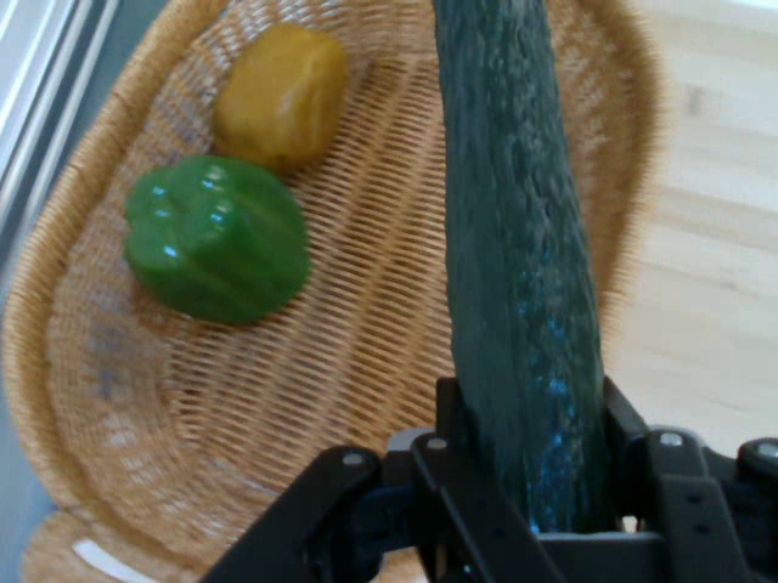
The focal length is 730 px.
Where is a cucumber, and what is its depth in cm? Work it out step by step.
Position in the image: (523, 300)
Opposite edges: (447, 271), (589, 259)
Span in the image = sqrt((589 - 447)**2 + (271 - 259)**2) = 143 px
Physical span ~ 3.2 cm
Distance = focal length * physical span / span in the image = 730 * 3.2 / 143 = 16.3 cm
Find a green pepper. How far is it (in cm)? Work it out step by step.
Position in the image: (216, 239)
Opposite edges: (127, 239), (306, 239)
Span in the image = 306 - 127 = 179 px
Physical span ~ 8.5 cm
Distance = focal length * physical span / span in the image = 730 * 8.5 / 179 = 34.7 cm
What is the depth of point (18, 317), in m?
0.33
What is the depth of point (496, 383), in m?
0.15
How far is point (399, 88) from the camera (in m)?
0.43
